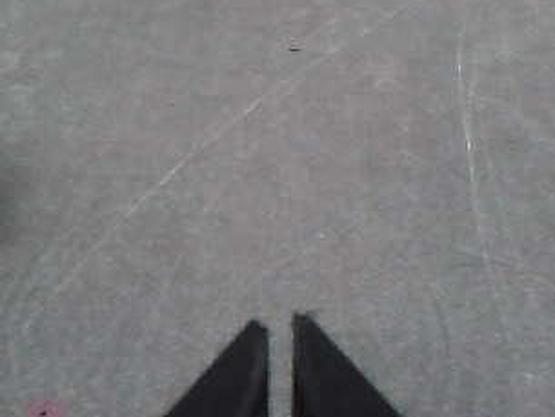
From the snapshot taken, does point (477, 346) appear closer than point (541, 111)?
Yes

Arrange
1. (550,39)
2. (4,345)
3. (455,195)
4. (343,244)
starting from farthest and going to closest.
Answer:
(550,39) → (455,195) → (343,244) → (4,345)

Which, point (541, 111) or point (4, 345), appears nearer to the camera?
point (4, 345)

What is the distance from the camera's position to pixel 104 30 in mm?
448

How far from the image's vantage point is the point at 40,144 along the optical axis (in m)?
0.357

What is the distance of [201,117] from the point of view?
1.269 feet

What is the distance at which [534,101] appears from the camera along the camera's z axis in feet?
1.405

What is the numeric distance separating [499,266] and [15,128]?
0.710 feet

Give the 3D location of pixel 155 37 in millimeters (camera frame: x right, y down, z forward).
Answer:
(-67, -95, 447)

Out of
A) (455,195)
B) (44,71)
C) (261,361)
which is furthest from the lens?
(44,71)

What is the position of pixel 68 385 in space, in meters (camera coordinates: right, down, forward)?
(-0.065, 0.054, 0.259)

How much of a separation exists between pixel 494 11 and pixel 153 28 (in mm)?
218

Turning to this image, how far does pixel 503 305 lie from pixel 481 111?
140mm

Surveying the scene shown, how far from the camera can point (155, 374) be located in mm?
265

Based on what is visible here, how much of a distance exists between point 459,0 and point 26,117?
293 millimetres

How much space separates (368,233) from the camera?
0.330 meters

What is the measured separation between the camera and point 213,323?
11.22 inches

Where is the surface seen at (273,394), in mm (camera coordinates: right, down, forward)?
(-1, 59, 265)

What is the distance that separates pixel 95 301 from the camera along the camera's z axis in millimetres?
287

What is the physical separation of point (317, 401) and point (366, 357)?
18.7 centimetres

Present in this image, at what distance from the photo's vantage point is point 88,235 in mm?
314

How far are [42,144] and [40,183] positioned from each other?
28 mm

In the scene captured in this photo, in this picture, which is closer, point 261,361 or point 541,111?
point 261,361
